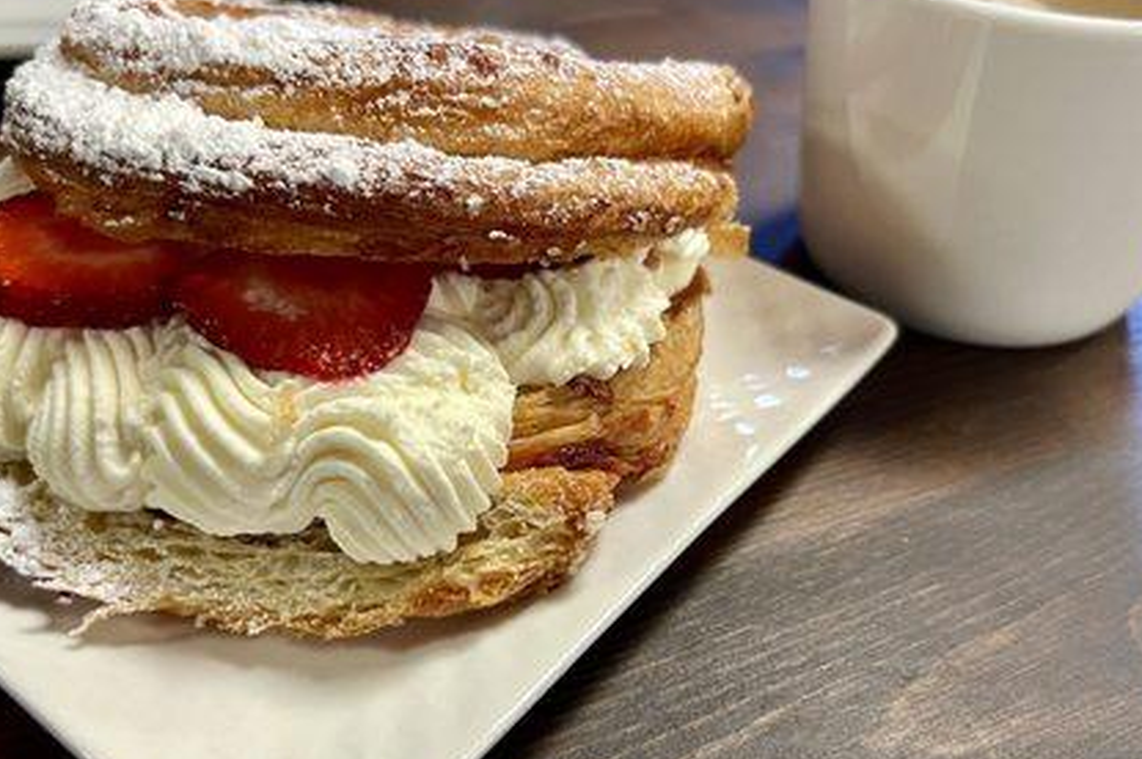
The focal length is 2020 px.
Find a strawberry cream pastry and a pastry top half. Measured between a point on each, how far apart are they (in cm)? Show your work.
Strawberry cream pastry: at (309, 314), depth ≈ 26.9 cm
Pastry top half: at (372, 136), depth ≈ 27.2 cm
Gap across the image ≈ 2.6 cm
Depth gap = 27.2 - 26.9 = 0.3 cm
Distance = √(gap across the image² + depth gap²) = √(2.6² + 0.3²) = 2.6 cm
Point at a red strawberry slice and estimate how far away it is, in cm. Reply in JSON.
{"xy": [48, 270], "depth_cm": 27.5}
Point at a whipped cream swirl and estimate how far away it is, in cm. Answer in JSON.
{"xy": [282, 422], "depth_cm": 26.4}
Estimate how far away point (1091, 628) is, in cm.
28.4
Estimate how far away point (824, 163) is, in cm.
34.4
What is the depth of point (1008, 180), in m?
0.317
